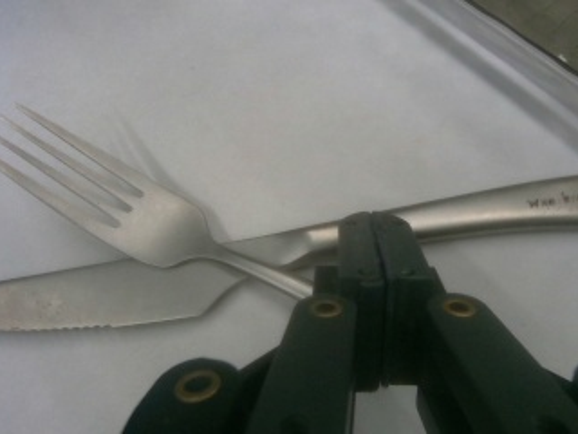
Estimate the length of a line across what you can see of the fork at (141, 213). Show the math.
Physical size ≈ 2.4 cm
Opposite edges: (120, 250), (158, 185)
Apparent size = √((158 - 120)² + (250 - 185)²) = 75 px
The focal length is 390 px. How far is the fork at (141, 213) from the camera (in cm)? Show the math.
Distance = focal length × physical size / apparent size = 390 × 2.4 / 75 = 12.5 cm
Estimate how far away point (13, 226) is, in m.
0.131
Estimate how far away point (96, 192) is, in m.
0.132
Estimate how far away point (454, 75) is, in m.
0.145
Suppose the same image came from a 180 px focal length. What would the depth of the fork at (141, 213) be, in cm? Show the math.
Distance = focal length × physical size / apparent size = 180 × 2.4 / 75 = 5.8 cm
